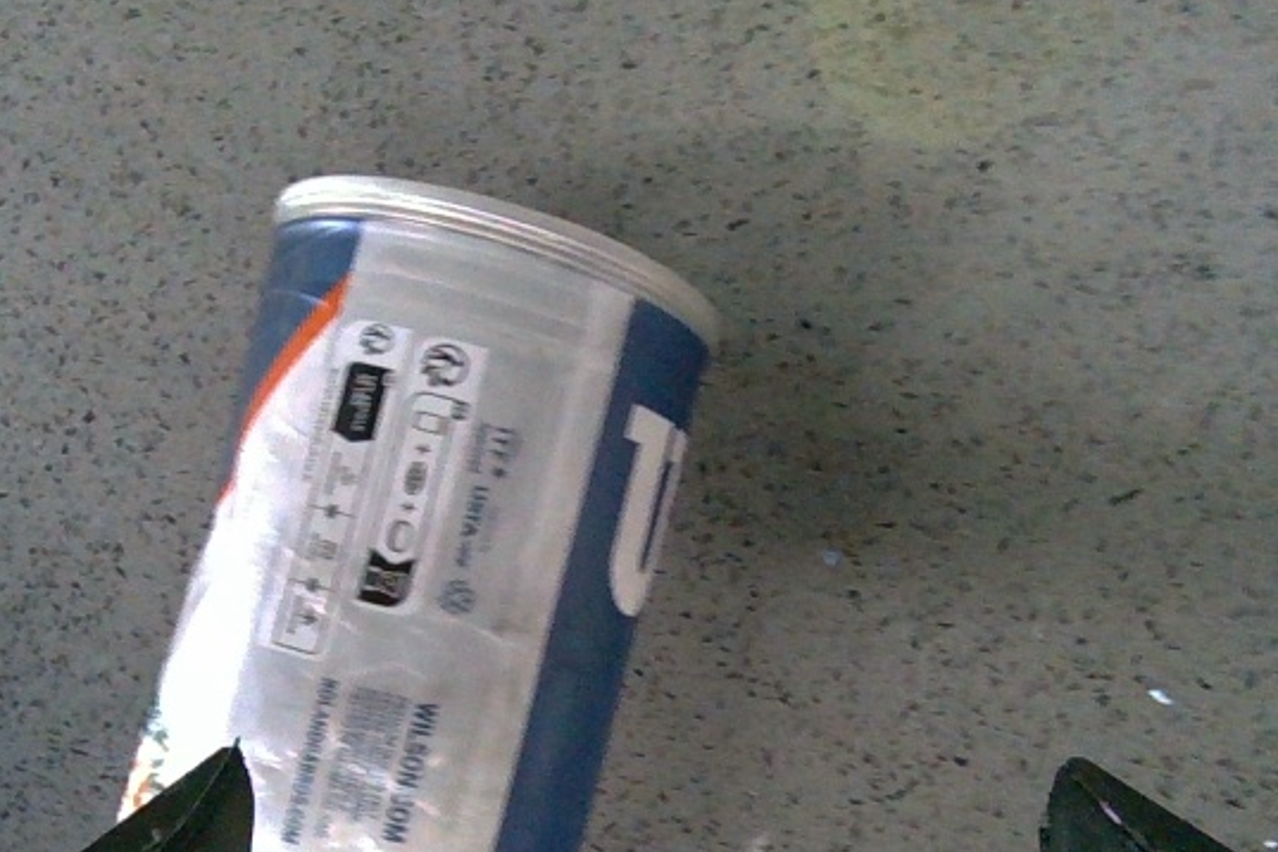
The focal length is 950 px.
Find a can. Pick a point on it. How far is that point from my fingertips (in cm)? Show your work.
Where the fingertips would meet: pixel (632, 781), depth ≈ 10.0 cm
Can: pixel (422, 579), depth ≈ 12.9 cm
Ahead = object depth - fingertip depth = 12.9 - 10.0 = 2.9 cm
Right of the fingertips ≈ -2.6 cm
Down from the fingertips ≈ -2.1 cm
Total distance = √(ahead² + right² + down²) = √(2.9² + (-2.6)² + (-2.1)²) = 4.4 cm
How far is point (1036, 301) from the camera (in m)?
0.18
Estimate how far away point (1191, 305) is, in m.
0.18
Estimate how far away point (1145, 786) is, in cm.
17.5
